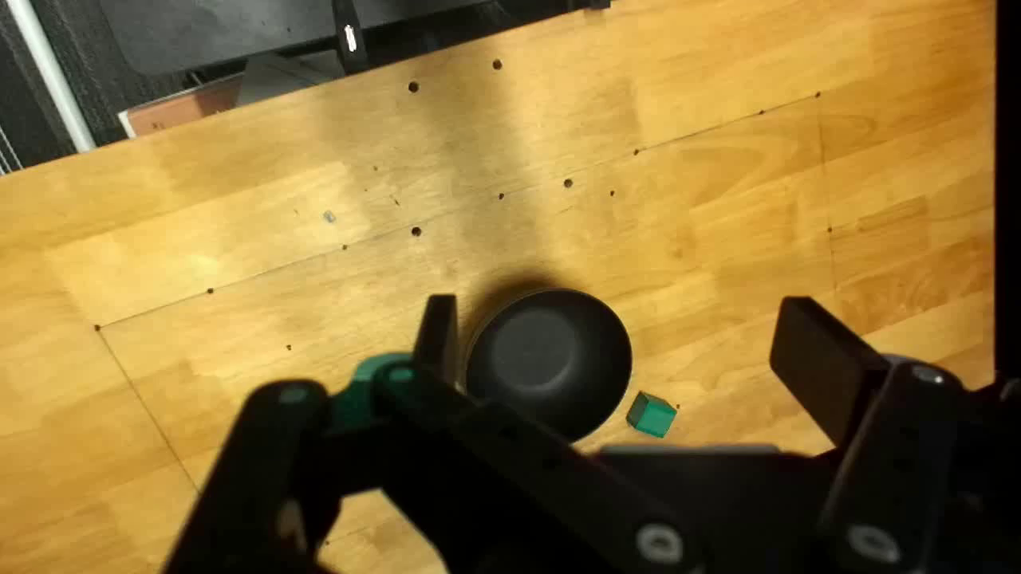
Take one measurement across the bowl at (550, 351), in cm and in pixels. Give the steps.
Physical size: about 16.4 cm
Edge pixels: (486, 323), (626, 390)
Apparent size = sqrt((626 - 486)^2 + (390 - 323)^2) = 155 px
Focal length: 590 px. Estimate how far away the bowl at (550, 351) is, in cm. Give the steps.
Distance = focal length * physical size / apparent size = 590 * 16.4 / 155 = 62.4 cm
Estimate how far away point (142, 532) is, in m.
0.58
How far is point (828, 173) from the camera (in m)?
0.64
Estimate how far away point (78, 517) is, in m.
0.56
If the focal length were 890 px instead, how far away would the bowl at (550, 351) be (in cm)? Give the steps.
Distance = focal length * physical size / apparent size = 890 * 16.4 / 155 = 94.2 cm
